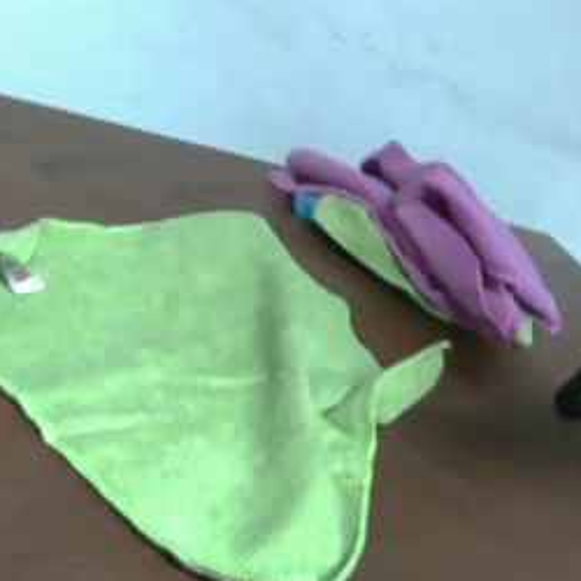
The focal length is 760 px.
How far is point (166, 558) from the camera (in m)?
0.33
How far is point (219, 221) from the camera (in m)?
0.58
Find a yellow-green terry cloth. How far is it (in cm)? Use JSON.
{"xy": [170, 349], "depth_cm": 43.9}
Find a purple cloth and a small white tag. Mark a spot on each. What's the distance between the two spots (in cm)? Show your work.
Purple cloth: at (470, 268), depth ≈ 63.5 cm
Small white tag: at (19, 275), depth ≈ 41.4 cm
Offset across the image ≈ 29.0 cm
Depth offset = 63.5 - 41.4 = 22.1 cm
Total distance = sqrt(offset across the image^2 + depth offset^2) = sqrt(29.0^2 + 22.1^2) = 36.5 cm
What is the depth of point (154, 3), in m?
0.63
